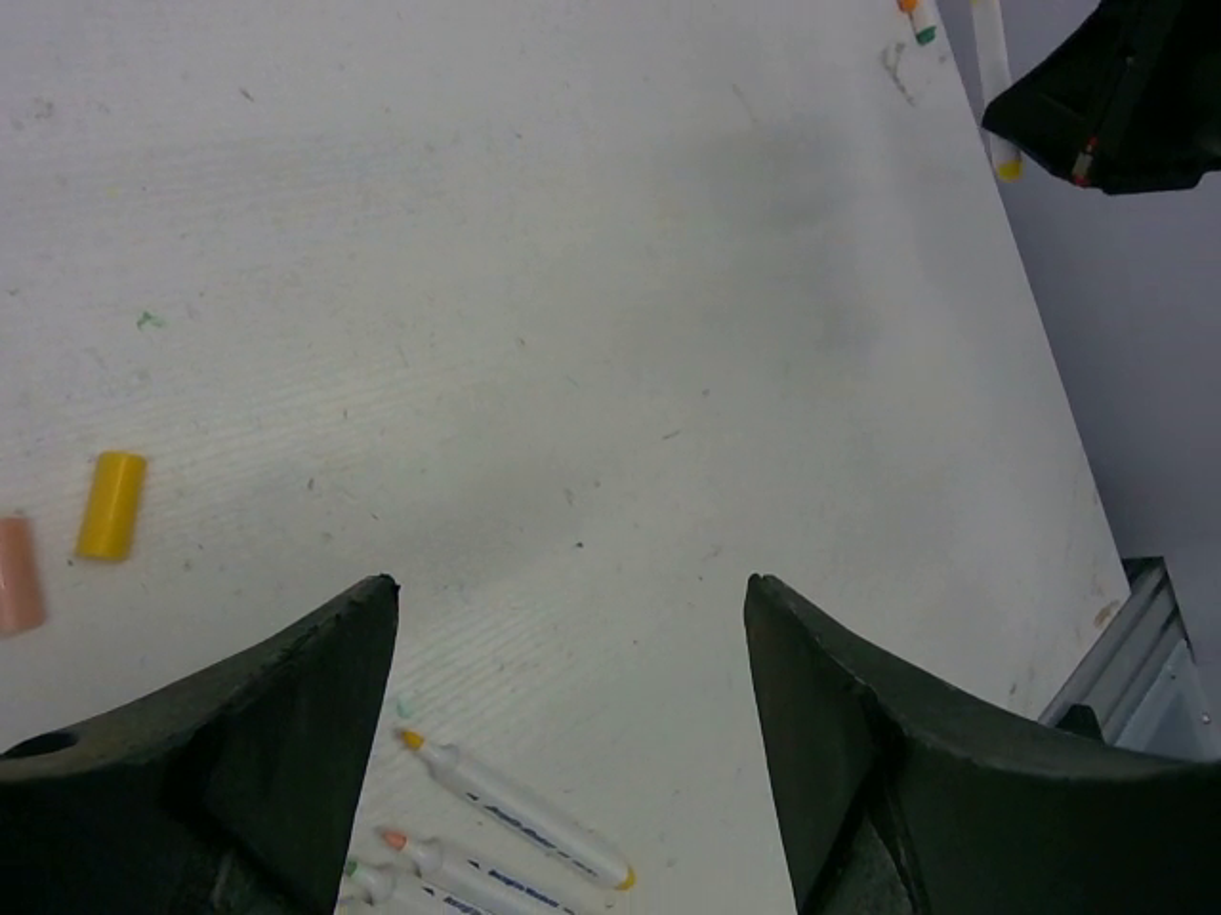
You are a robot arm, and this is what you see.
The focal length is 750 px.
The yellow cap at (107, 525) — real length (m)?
0.030 meters.
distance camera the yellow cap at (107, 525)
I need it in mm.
209 millimeters.
